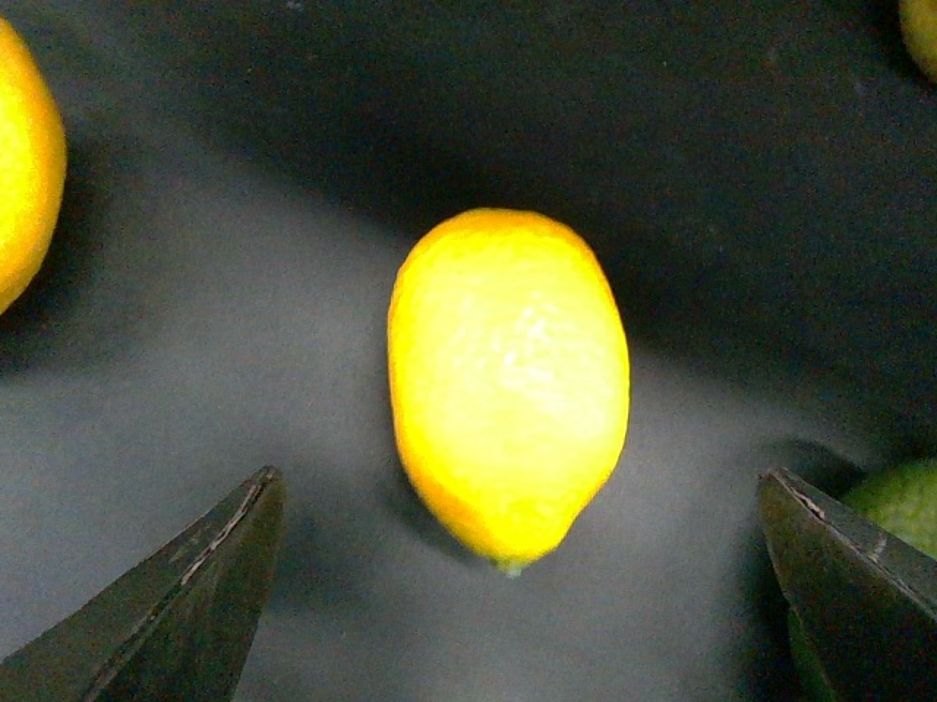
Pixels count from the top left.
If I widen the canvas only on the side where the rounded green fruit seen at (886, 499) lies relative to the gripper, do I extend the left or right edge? right
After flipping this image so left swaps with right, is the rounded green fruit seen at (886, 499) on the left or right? left
